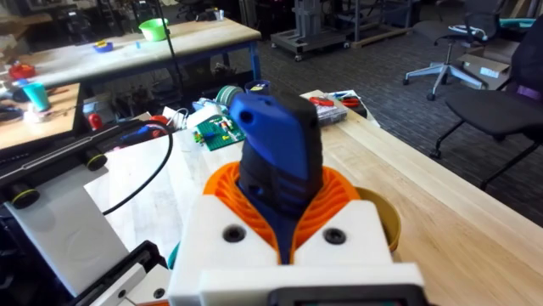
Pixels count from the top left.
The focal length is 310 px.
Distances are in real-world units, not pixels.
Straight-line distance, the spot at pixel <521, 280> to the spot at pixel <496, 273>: 3.1 cm.
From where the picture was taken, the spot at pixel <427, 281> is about 47.1 cm away.
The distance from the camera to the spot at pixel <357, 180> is 67.0 cm.
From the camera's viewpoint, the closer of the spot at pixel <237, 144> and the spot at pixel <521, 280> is the spot at pixel <521, 280>.
